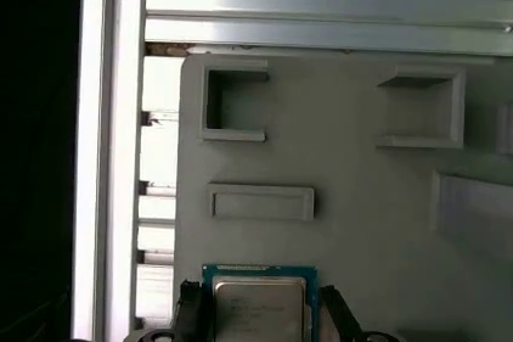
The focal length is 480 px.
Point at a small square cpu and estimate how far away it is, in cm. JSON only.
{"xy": [264, 304], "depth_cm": 15.4}
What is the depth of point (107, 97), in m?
0.278
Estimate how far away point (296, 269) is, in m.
0.159
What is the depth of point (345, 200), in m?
0.266
